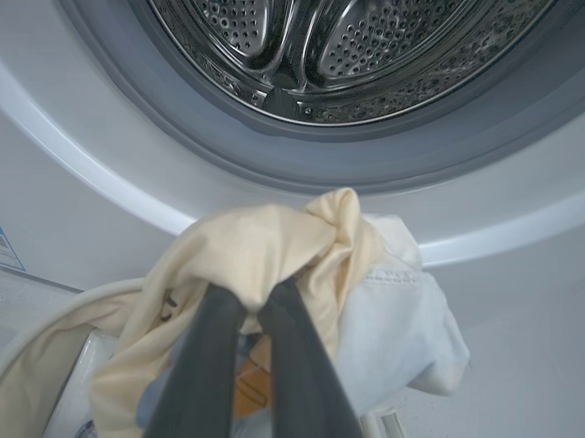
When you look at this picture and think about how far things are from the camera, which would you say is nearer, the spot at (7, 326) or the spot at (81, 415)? the spot at (7, 326)
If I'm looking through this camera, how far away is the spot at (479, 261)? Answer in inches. 10.5 in
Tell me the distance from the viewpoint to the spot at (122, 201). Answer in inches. 9.6 in
